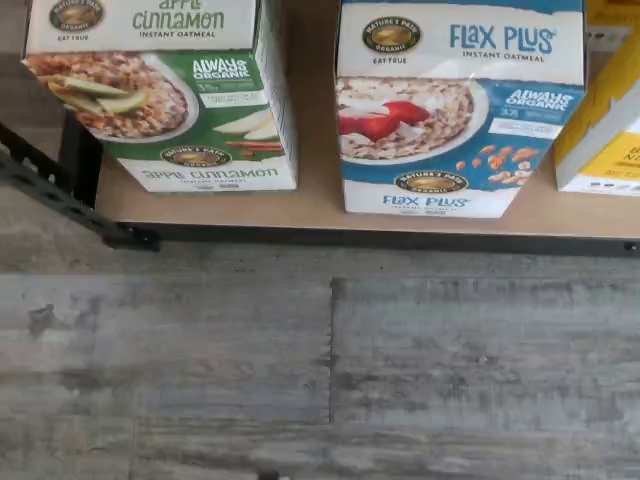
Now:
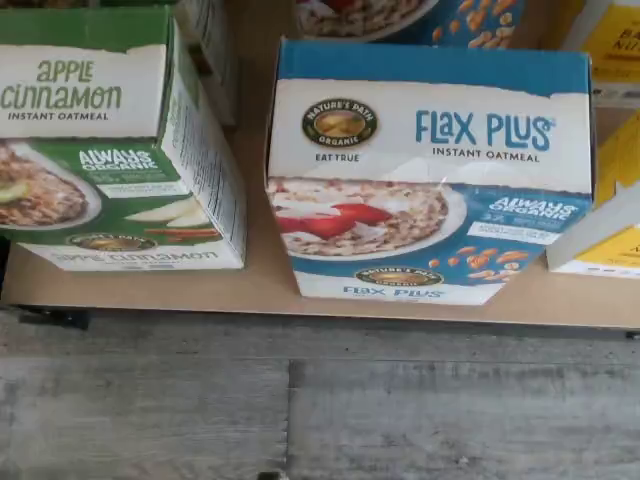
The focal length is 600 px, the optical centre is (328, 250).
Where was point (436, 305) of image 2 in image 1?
[460, 219]
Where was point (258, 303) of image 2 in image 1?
[309, 219]
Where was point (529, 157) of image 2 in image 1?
[536, 58]
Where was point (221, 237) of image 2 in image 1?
[283, 153]
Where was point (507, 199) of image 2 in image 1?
[520, 91]
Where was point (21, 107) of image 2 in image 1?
[149, 27]
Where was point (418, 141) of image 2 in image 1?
[452, 47]
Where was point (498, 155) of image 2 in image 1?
[513, 56]
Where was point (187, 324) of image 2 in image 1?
[243, 247]
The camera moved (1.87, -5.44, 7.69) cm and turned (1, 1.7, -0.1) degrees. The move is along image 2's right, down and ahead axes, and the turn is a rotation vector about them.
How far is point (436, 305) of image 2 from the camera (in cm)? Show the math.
Same point in image 1: (460, 219)
Lens distortion: small
With the camera's turn undone = (460, 219) rotated by (-1, -1.7, 0.1) degrees = (441, 230)
Parallax in y = 230 - 305 = -75 px
Pixels from centre = 230 - 250 = -20 px
Depth = (focal length × move down - pixels from centre × move ahead) / parallax = (600 × (-5.44) - (-20) × 7.69) / (-75) = (-3264 - (-153.8)) / (-75) = -3110.2 / (-75) = 41.5 cm
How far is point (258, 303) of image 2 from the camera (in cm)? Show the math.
Same point in image 1: (309, 219)
Lens distortion: small
With the camera's turn undone = (309, 219) rotated by (-1, -1.7, 0.1) degrees = (291, 229)
Parallax in y = 229 - 303 = -74 px
Pixels from centre = 229 - 250 = -21 px
Depth = (focal length × move down - pixels from centre × move ahead) / parallax = (600 × (-5.44) - (-21) × 7.69) / (-74) = (-3264 - (-161.49)) / (-74) = -3102.51 / (-74) = 41.9 cm
